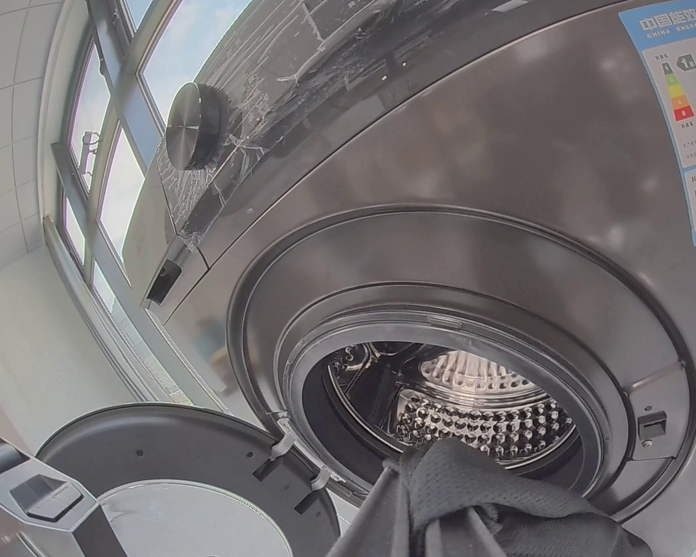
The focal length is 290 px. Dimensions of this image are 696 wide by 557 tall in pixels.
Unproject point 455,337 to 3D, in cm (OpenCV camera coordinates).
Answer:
(6.6, 3.6, 16.7)

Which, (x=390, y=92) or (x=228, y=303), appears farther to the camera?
(x=228, y=303)

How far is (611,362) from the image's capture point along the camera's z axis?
12.3 centimetres

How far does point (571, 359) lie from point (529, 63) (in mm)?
164

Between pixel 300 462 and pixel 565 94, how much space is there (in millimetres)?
446

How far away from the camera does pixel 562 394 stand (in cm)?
14.4

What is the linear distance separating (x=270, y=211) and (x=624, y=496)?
399 millimetres

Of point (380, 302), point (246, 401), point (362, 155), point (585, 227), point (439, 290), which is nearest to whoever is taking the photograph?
point (585, 227)

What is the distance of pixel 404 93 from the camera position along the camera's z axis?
0.121m

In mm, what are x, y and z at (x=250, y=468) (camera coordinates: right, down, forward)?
(-130, 225, 306)

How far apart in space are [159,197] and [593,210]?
0.326m

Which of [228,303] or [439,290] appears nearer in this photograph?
[439,290]

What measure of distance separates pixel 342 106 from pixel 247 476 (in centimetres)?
38.4

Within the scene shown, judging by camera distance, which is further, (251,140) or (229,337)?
(229,337)

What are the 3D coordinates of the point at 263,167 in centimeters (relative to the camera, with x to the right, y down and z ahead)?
(-5.3, -6.8, 17.4)

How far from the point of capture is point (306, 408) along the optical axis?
0.303 metres

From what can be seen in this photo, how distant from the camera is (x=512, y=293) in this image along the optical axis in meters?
0.142

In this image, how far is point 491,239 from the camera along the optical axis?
0.436 feet

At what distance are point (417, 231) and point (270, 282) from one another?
0.129 metres

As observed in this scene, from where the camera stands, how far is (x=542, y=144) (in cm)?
10.1

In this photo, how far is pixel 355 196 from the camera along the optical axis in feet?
0.514

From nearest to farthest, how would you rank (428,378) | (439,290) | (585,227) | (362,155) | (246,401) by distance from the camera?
(585,227) < (362,155) < (439,290) < (246,401) < (428,378)

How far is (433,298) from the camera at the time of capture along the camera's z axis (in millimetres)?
170
